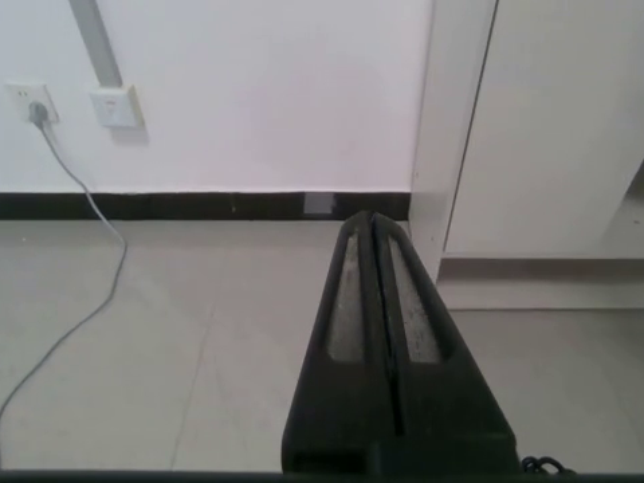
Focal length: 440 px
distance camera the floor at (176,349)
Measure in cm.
74.5 cm.

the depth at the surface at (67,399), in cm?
68.2 cm.

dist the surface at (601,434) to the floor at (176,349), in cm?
68.1 cm.

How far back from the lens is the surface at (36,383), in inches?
27.7 in.

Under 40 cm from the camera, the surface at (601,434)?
Nope.

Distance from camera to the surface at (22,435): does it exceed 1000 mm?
Nope.

